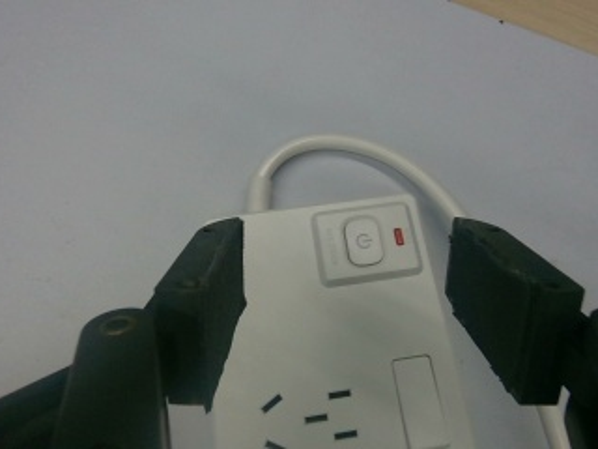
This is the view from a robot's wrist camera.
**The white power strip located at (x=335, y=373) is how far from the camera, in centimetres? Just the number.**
13.7

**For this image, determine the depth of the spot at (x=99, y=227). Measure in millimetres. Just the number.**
181

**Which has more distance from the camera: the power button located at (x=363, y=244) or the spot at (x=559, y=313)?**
power button located at (x=363, y=244)

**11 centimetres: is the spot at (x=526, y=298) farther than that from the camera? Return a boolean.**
false

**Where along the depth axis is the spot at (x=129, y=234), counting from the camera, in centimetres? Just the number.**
18.0

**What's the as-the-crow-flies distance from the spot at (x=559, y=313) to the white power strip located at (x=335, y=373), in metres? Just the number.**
0.084

